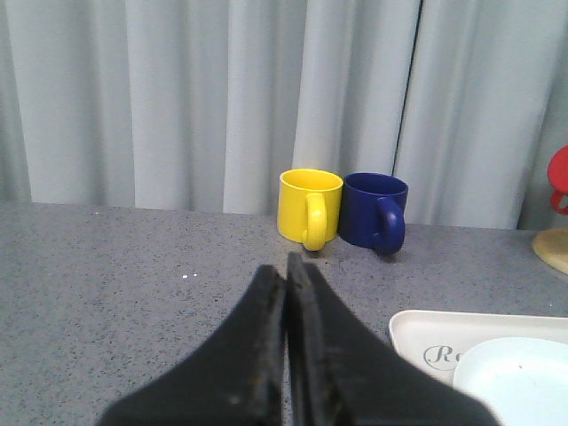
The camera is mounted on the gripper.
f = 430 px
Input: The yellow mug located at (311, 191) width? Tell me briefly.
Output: I'd estimate 0.083 m.
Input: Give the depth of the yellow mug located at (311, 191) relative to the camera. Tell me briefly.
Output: Around 0.572 m.
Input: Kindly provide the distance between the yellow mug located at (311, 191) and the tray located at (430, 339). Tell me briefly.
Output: ~0.231 m
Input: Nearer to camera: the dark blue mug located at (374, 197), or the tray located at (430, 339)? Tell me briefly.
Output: The nearer one is the tray.
